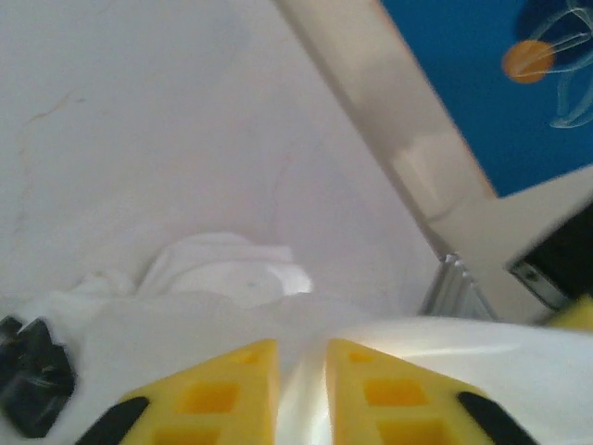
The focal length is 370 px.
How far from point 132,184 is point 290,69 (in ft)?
1.145

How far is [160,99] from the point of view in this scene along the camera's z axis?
410mm

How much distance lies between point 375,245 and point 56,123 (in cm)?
44.0

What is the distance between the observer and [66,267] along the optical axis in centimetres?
29.4

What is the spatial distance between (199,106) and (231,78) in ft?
0.266

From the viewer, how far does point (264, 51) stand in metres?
0.562

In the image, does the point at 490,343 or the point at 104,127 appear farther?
the point at 104,127

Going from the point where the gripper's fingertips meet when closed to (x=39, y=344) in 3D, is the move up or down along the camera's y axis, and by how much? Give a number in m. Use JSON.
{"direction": "down", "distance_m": 0.045}

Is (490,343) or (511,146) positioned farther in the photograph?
(511,146)

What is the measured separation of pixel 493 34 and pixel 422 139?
0.193 metres

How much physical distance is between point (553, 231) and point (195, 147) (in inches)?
14.04

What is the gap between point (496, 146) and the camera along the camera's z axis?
23.98 inches

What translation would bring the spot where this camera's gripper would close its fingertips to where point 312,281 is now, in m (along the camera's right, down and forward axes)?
(0.018, 0.040, 0.368)

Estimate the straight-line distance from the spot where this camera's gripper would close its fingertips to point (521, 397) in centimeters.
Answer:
6.7

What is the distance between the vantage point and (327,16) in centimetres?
64.6

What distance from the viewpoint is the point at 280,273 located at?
0.423 meters

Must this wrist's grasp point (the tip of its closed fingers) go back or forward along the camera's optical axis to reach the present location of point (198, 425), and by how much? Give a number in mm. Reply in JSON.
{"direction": "back", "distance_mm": 34}

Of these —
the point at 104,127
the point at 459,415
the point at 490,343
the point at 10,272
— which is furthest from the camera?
the point at 104,127

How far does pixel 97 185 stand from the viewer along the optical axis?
332 mm

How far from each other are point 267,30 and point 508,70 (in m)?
0.380

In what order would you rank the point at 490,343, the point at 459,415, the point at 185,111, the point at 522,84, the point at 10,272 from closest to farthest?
1. the point at 459,415
2. the point at 490,343
3. the point at 10,272
4. the point at 185,111
5. the point at 522,84

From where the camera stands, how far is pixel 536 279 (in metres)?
0.172

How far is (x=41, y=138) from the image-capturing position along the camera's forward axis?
12.41 inches

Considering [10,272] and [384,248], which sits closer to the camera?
[10,272]

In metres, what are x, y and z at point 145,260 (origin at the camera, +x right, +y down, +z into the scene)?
(-0.141, 0.036, 0.336)

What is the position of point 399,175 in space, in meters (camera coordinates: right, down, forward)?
(0.205, -0.092, 0.727)

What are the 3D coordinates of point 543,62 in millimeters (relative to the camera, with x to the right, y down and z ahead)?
(357, -231, 522)
